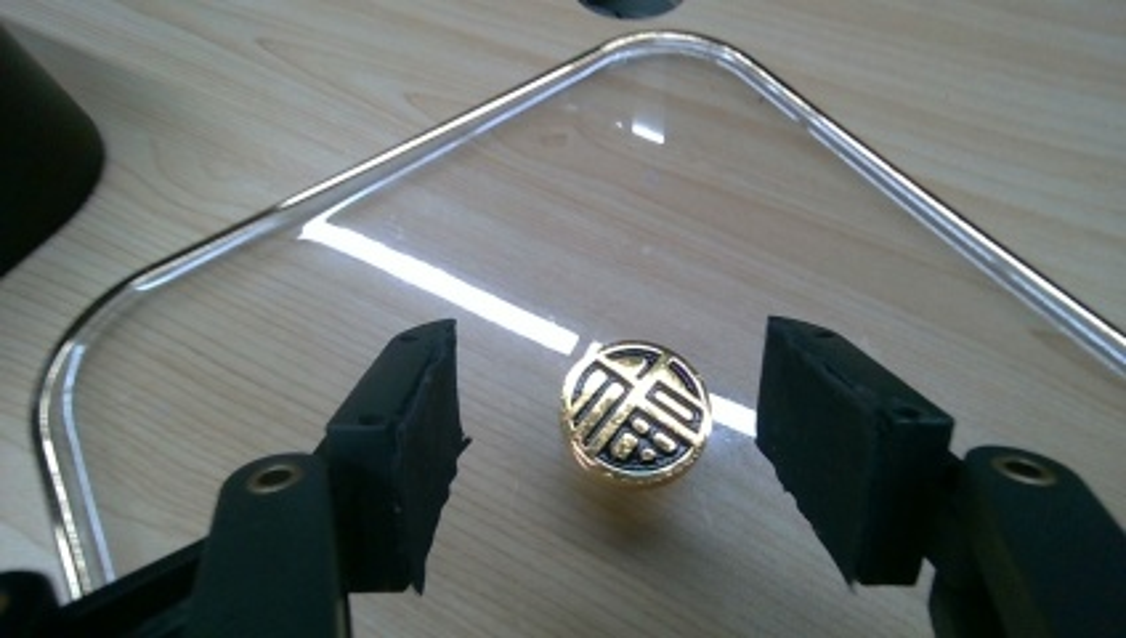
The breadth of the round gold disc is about 3 cm.
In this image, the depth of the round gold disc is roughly 12 cm.
